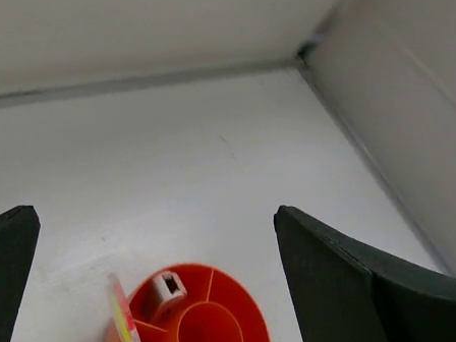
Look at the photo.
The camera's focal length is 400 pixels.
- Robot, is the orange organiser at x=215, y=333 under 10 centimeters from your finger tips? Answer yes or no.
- No.
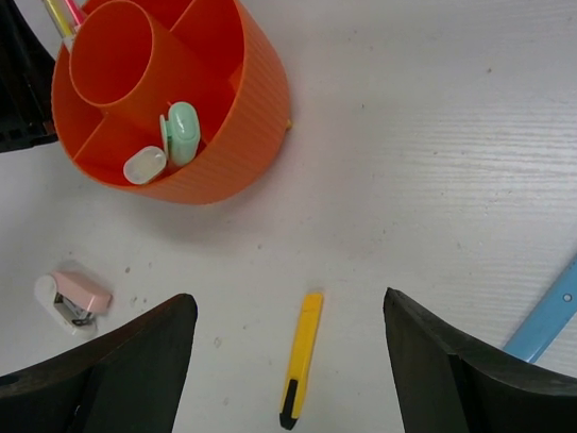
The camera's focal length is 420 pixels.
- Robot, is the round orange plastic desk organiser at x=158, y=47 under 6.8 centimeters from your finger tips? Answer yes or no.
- No.
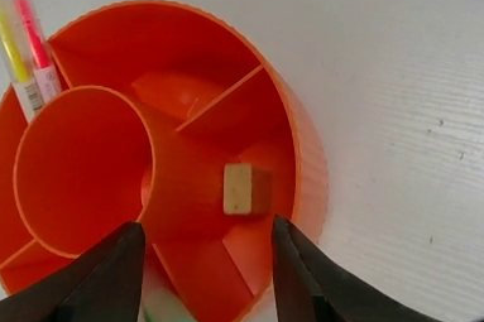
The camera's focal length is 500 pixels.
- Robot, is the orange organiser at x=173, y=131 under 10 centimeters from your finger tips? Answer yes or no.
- Yes.
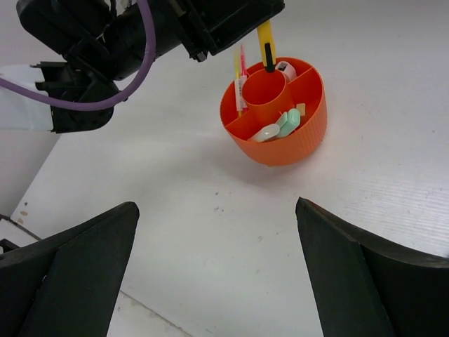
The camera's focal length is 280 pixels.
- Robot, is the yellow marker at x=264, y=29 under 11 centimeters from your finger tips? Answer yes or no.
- No.
